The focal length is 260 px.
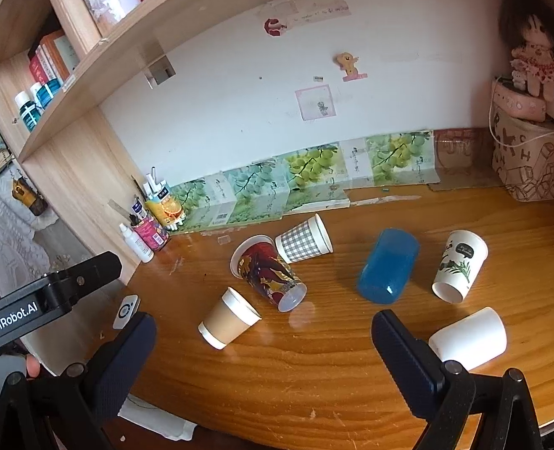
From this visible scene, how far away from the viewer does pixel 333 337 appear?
338mm

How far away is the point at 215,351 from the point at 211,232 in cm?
33.6

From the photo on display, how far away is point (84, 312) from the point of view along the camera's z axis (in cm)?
55.8

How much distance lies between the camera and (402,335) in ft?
0.278

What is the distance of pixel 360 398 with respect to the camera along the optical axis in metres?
0.257

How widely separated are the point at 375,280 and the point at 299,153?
36.2cm

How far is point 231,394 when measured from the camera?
316mm

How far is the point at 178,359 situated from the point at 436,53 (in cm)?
74.8

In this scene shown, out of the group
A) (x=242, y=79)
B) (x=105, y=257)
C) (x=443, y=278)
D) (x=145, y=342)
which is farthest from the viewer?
(x=242, y=79)

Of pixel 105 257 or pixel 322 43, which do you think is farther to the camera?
pixel 322 43

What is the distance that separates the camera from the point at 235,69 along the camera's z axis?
471mm

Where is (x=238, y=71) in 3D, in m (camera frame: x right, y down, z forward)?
(-0.076, -0.323, 0.471)

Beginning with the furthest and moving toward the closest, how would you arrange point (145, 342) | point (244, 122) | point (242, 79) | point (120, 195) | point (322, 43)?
point (120, 195) → point (244, 122) → point (242, 79) → point (322, 43) → point (145, 342)

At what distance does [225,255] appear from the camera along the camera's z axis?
560 millimetres

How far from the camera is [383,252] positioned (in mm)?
347

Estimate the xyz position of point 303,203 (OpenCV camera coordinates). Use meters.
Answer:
(0.061, -0.050, 0.597)

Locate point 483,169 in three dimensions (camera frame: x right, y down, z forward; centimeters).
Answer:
(48.2, -13.5, 45.4)

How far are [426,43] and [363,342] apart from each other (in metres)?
0.534

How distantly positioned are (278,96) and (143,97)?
0.348 meters

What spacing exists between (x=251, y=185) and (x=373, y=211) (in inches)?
12.74

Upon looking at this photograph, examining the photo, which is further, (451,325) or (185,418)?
(185,418)

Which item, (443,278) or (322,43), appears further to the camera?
(322,43)

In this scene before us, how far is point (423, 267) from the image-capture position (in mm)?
363
